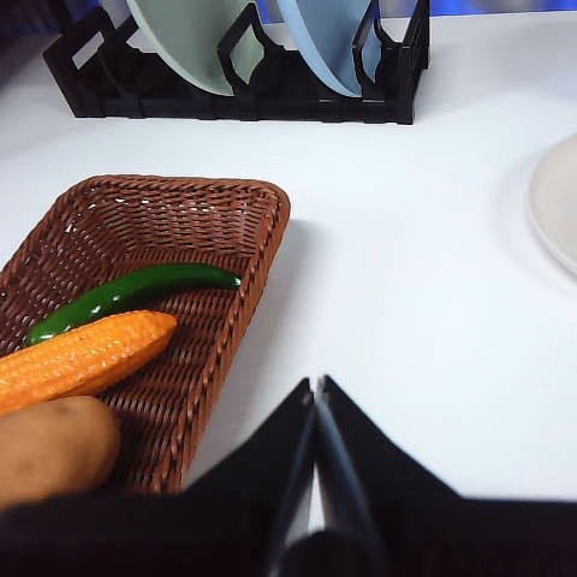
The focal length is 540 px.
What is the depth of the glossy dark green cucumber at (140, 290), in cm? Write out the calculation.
Real size ~ 12.6 cm
Endpoints: (46, 317), (223, 268)
Apparent size = sqrt((223 - 46)**2 + (317 - 268)**2) = 184 px
Distance from the camera = focal length * real size / apparent size = 540 * 12.6 / 184 = 37.0 cm
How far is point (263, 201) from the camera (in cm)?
41.1
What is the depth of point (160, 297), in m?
0.41
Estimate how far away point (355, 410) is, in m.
0.11
